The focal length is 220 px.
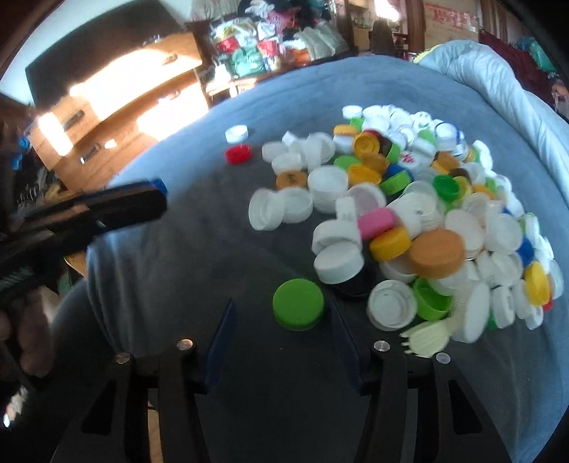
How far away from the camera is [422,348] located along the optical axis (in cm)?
9.7

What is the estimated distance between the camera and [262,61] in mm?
968

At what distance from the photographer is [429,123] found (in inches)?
8.28

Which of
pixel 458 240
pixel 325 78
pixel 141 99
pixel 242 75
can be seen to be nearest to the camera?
pixel 458 240

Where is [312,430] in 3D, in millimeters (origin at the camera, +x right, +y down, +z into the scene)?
(19, 108, 94)

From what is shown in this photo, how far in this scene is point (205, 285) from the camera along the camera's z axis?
163 mm

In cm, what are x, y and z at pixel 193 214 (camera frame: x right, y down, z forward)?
(-9.0, -3.3, 21.3)

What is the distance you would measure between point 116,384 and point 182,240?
0.526ft

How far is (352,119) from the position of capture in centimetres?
23.9

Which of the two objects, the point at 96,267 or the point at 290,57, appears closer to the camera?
the point at 96,267

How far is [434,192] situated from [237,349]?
0.614 ft

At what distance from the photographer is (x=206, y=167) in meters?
0.264

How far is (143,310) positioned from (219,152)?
0.226 m

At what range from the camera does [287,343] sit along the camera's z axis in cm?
13.0

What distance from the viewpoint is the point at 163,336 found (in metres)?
0.142

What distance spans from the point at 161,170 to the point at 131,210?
0.222 meters

